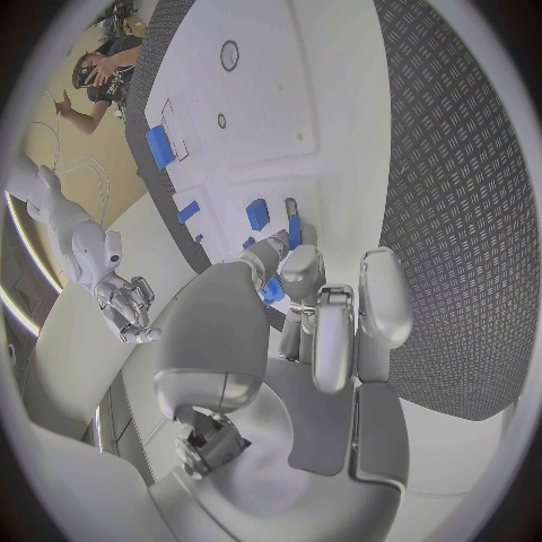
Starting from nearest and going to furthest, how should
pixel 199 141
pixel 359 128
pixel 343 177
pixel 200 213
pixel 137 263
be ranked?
pixel 359 128 → pixel 343 177 → pixel 199 141 → pixel 200 213 → pixel 137 263

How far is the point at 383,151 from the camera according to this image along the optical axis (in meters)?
0.072

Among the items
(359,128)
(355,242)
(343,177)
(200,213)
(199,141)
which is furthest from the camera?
(200,213)

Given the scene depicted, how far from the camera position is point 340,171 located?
0.095 m

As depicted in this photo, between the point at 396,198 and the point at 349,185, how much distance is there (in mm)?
37

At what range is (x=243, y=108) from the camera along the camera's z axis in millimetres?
100

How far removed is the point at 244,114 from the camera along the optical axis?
0.103 meters

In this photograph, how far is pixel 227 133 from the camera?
0.408ft

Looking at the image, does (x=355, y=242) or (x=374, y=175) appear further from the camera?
(x=355, y=242)

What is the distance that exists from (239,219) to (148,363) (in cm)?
160.6

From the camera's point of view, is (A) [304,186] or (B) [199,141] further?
(B) [199,141]

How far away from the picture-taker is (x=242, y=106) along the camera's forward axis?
9.9 centimetres

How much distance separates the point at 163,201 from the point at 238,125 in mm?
477

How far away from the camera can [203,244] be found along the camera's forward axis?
0.337 metres

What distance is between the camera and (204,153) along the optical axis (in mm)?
164

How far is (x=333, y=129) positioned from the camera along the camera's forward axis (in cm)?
8.0

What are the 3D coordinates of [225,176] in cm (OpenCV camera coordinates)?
(-5.9, -9.4, 16.8)

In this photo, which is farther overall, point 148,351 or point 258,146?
point 148,351

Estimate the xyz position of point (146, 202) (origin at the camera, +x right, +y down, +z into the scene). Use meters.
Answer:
(-1.228, -0.538, 1.113)

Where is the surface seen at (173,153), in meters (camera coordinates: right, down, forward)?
(-0.175, -0.166, 0.202)

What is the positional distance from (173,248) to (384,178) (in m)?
1.656

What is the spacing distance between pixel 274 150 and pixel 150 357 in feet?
5.572

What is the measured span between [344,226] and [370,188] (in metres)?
0.035
